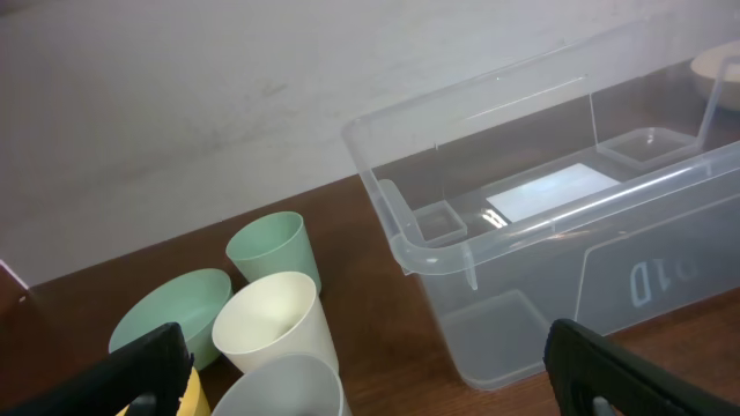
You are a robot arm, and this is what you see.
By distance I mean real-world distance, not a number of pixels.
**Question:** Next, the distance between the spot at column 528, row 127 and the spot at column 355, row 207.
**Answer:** 0.25 m.

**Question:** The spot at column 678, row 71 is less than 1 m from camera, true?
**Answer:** Yes.

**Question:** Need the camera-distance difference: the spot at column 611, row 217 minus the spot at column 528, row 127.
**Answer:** -0.24 m.

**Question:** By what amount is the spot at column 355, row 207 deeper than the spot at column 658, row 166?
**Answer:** 0.13 m.

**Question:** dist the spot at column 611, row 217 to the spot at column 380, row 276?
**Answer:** 0.23 m.

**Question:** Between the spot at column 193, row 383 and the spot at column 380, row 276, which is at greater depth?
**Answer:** The spot at column 380, row 276.

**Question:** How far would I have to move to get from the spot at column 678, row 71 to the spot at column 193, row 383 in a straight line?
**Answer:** 0.55 m.

